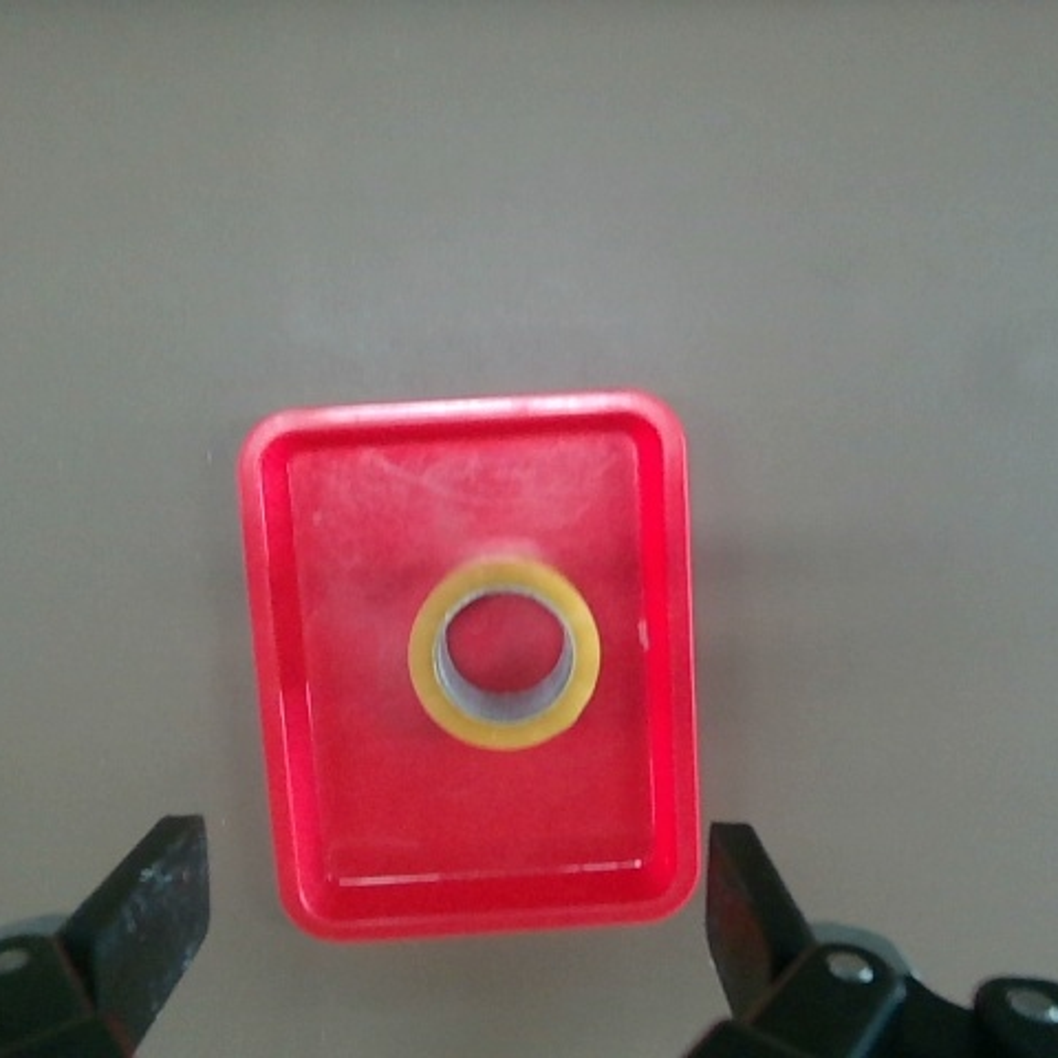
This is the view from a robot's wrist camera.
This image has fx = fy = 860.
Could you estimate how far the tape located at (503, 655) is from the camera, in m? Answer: Depth: 0.549 m.
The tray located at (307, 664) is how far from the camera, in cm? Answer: Close to 54.7 cm.
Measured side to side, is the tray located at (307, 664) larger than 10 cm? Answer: Yes
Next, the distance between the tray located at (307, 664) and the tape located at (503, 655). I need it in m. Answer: 0.126 m
